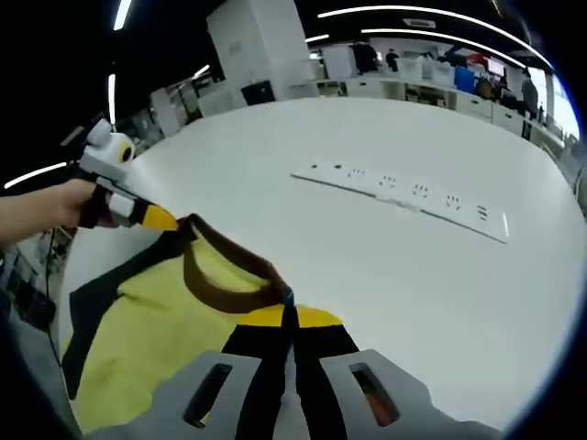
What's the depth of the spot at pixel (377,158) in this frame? ~25.2 centimeters
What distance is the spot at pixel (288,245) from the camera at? ~17.5 centimeters
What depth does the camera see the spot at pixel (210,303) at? ~14.3 centimeters
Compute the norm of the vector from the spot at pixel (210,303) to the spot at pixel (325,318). ~10.4 centimeters
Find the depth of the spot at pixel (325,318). ~8.6 centimeters
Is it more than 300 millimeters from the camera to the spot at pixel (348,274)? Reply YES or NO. NO
